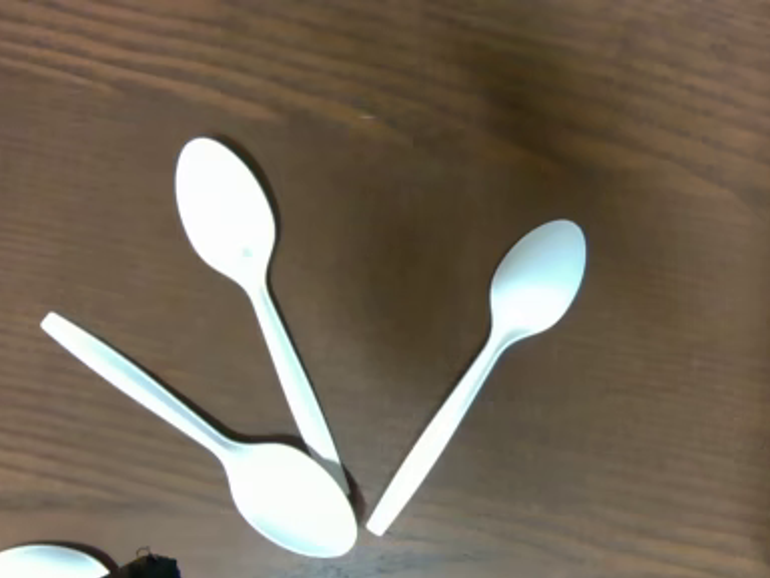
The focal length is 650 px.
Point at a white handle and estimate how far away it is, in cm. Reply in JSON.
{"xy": [97, 354], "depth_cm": 28.5}
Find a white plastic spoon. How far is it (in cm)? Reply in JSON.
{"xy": [538, 279], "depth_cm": 30.3}
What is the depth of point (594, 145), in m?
0.32
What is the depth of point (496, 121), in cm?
31.2
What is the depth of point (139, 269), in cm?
29.1
